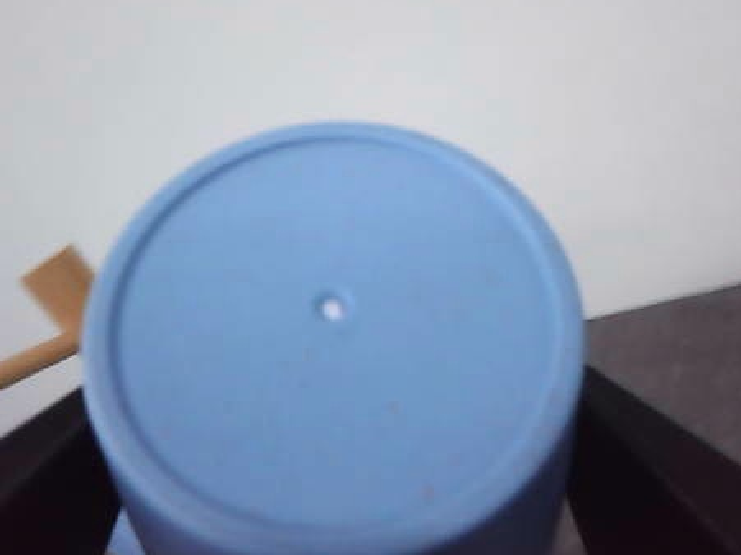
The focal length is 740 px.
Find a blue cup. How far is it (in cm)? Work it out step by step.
Pixel: (334, 344)
Edge pixels: (84, 360), (582, 360)
Span in the image = 582 - 84 = 498 px
Actual span ≈ 5.5 cm
Depth = focal length · actual span / span in the image = 740 · 5.5 / 498 = 8.2 cm
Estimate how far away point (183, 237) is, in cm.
9.3
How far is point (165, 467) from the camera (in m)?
0.076
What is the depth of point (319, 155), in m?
0.099
